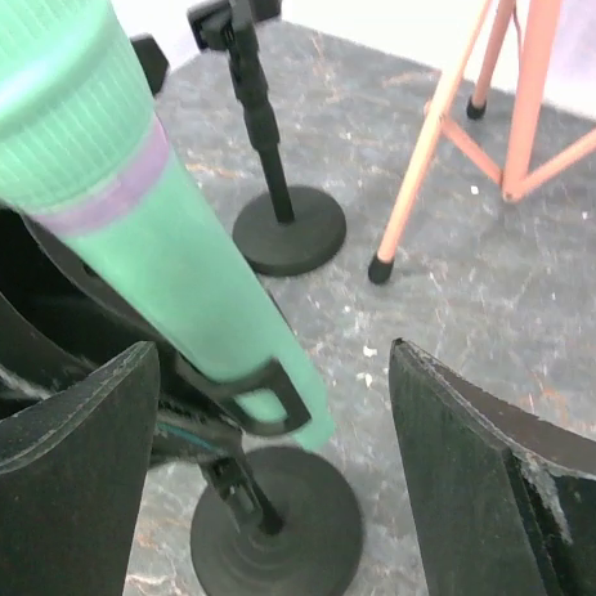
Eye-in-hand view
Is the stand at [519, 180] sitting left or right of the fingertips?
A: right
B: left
A
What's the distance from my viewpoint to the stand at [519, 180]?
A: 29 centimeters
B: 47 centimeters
B
